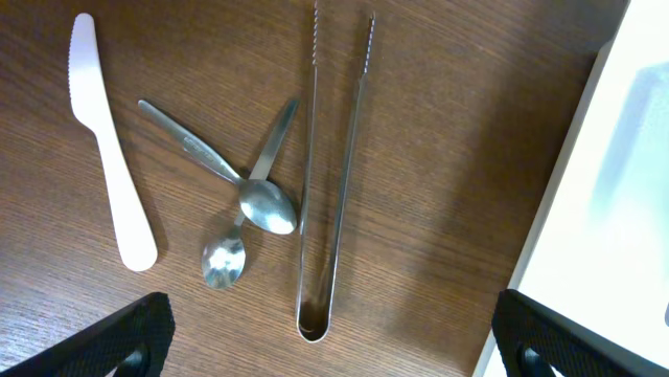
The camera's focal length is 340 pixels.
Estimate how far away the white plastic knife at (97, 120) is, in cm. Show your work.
Real size ≈ 16.5 cm
Opposite edges: (73, 31), (140, 271)
Apparent size = √((140 - 73)² + (271 - 31)²) = 249 px
Distance = focal length · real size / apparent size = 340 · 16.5 / 249 = 22.5 cm
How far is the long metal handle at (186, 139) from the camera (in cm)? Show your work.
Real size ≈ 8.7 cm
Opposite edges: (139, 100), (239, 183)
Apparent size = √((239 - 139)² + (183 - 100)²) = 130 px
Distance = focal length · real size / apparent size = 340 · 8.7 / 130 = 22.8 cm
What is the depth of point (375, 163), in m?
0.243
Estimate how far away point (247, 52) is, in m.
0.237
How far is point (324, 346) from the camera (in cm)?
23.2
